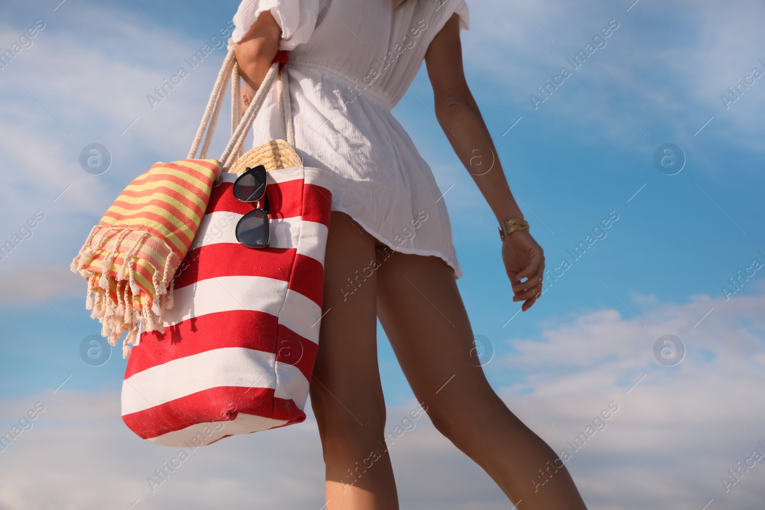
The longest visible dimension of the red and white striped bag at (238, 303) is 58 cm.
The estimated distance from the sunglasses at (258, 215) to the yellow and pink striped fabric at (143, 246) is 20 cm.
